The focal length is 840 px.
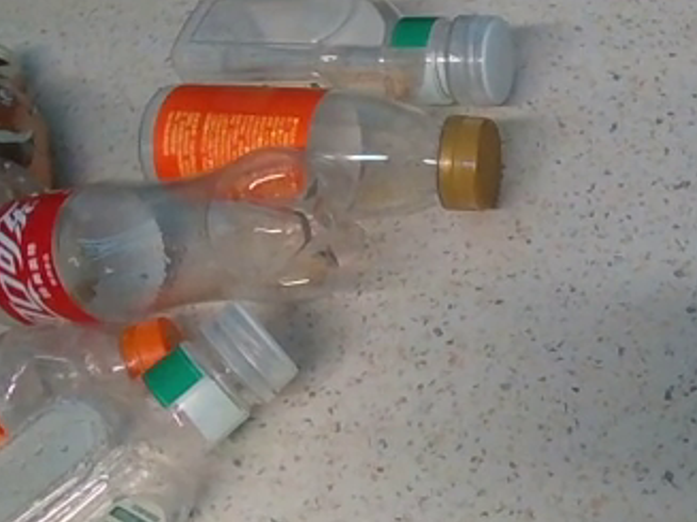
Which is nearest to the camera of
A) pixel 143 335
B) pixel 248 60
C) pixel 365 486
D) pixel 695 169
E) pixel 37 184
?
pixel 365 486

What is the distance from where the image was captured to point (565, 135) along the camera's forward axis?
0.377 metres

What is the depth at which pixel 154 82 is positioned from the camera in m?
0.519

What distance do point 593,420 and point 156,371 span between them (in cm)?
16.6

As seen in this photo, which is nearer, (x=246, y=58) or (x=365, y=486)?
(x=365, y=486)

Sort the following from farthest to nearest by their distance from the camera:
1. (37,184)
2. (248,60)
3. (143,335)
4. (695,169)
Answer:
(37,184) > (248,60) > (143,335) > (695,169)

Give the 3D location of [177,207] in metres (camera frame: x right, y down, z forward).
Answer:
(-0.070, -0.022, 0.366)

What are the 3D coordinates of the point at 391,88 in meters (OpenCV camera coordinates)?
(0.020, -0.079, 0.386)

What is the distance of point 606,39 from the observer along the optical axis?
401 millimetres

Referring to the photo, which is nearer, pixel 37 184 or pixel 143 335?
pixel 143 335

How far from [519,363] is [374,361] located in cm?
6.2

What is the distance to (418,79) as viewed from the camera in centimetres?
37.9

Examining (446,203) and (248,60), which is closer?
(446,203)

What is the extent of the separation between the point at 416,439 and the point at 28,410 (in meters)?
0.157

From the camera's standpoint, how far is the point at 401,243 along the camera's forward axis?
1.241 ft

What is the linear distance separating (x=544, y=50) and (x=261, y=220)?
17.5 cm

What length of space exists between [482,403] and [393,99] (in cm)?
14.8

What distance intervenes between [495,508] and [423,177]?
5.49 inches

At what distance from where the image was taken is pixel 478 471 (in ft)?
0.996

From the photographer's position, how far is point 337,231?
0.334 m

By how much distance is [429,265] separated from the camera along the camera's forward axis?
0.366m

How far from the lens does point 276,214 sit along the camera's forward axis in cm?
34.1

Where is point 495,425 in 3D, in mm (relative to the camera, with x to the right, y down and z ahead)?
(56, 62, 311)
